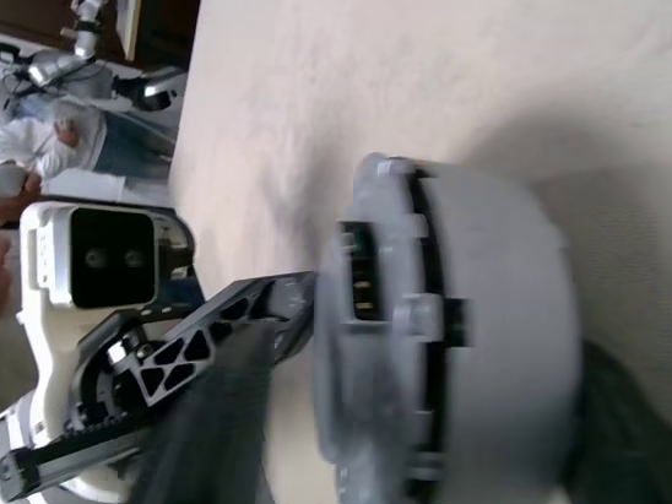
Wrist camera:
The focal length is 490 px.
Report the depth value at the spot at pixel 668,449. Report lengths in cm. Around 6.4 centimetres
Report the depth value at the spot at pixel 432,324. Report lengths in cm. Around 7.2 centimetres
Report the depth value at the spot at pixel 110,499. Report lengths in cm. Around 18.1 centimetres
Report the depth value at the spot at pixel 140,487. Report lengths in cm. Around 6.3 centimetres
